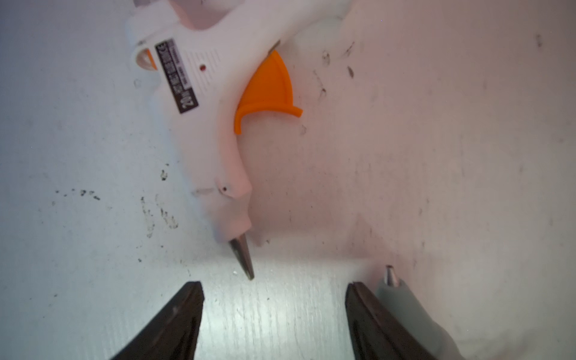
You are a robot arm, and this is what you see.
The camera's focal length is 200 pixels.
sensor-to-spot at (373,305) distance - 7.7 cm
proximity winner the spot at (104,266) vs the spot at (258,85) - the spot at (258,85)
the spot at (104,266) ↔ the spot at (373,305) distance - 14.5 cm
